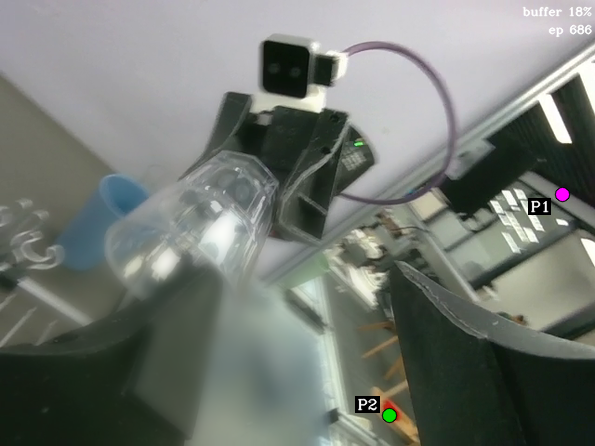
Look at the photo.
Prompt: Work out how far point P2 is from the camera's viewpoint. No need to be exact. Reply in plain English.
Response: About 2926 millimetres.

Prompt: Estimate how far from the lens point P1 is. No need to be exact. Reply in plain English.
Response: Looks like 4016 millimetres.

